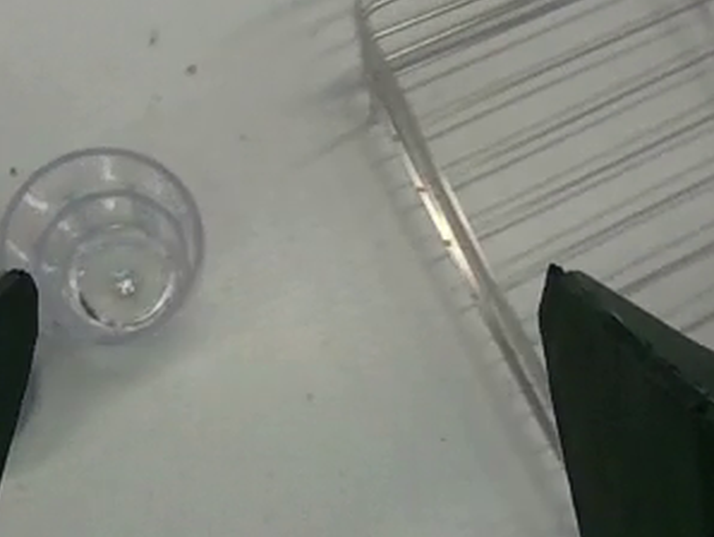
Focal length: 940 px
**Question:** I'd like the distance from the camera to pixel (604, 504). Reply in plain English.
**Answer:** It's 127 mm away.

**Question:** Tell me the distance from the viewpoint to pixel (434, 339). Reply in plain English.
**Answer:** 482 mm or so.

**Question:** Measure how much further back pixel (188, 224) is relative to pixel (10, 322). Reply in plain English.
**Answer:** Around 332 mm deeper.

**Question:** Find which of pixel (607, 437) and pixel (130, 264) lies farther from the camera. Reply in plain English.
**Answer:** pixel (130, 264)

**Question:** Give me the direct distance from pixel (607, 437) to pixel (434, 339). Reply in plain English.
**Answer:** Around 356 mm, point to point.

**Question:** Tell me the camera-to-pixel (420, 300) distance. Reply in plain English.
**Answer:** 485 mm, roughly.

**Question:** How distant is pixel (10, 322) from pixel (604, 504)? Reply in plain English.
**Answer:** ~92 mm

